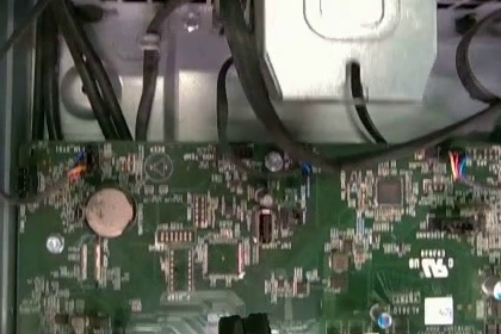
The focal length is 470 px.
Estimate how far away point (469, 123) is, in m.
0.201
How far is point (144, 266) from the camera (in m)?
0.206
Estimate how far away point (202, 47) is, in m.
0.224
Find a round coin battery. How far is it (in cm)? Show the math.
Position in the image: (109, 212)
Edges: (92, 229), (127, 193)
Size in the image = √((127 - 92)² + (229 - 193)²) = 50 px
Actual size ≈ 2.1 cm
Depth = focal length · actual size / size in the image = 470 · 2.1 / 50 = 19.7 cm
